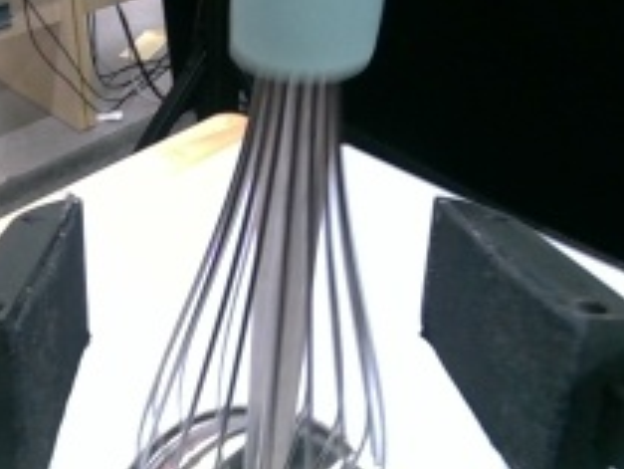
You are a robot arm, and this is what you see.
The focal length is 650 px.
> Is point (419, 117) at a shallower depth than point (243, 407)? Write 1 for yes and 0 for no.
0
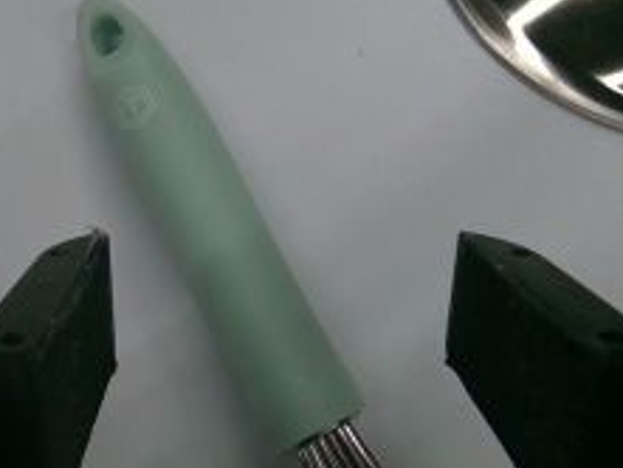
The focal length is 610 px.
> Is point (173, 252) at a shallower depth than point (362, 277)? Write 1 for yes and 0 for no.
1
